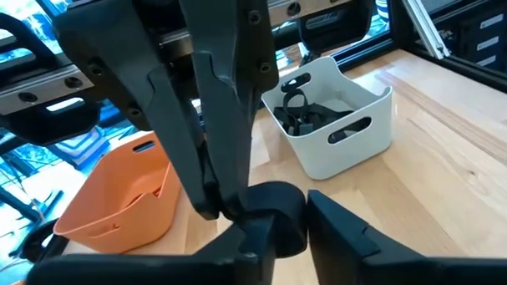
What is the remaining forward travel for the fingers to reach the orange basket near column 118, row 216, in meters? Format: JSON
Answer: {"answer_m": 0.191}
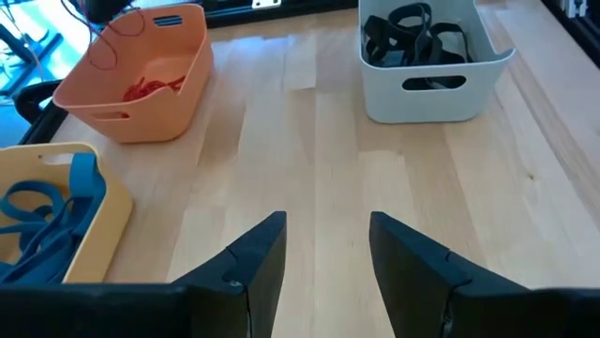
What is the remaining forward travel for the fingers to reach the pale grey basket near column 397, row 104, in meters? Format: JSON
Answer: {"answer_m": 0.228}
